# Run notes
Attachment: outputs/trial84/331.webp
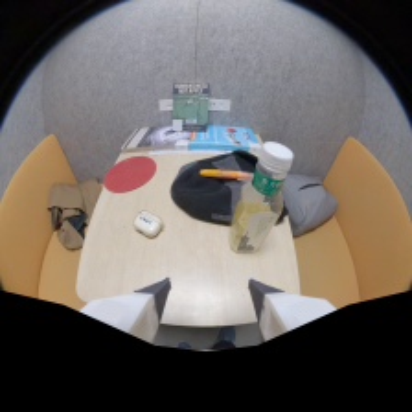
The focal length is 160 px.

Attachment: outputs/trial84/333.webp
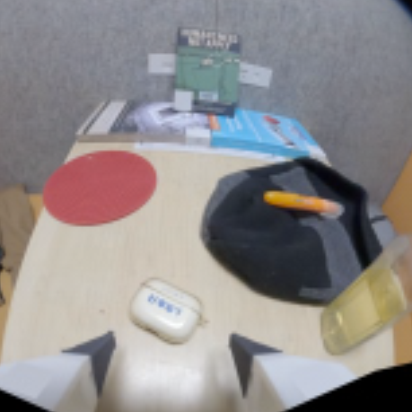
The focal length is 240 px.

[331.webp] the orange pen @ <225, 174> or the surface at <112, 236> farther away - The orange pen @ <225, 174>.
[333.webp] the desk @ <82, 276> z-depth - 21 cm.
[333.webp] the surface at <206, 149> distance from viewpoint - 42 cm.
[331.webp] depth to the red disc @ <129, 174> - 43 cm.
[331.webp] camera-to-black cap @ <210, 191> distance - 33 cm.
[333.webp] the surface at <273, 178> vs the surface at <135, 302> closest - The surface at <135, 302>.
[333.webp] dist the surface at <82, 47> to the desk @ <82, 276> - 52 cm.
